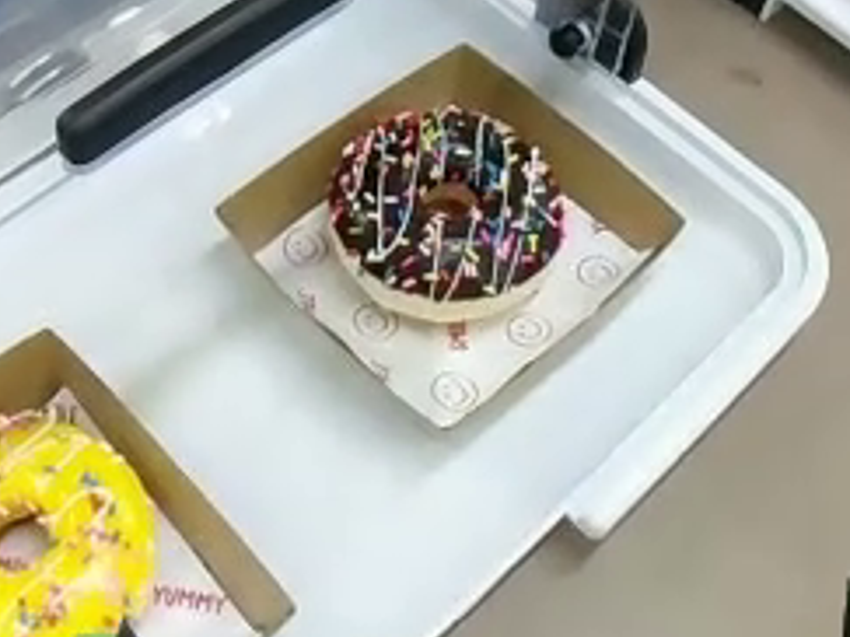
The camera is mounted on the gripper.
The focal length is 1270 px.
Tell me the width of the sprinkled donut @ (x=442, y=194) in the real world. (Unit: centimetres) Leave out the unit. 9.0
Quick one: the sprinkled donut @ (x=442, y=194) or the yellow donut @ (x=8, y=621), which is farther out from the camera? sprinkled donut
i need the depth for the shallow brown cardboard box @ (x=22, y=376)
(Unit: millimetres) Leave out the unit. 447
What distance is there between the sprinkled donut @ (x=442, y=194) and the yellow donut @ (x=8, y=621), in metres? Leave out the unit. 0.233
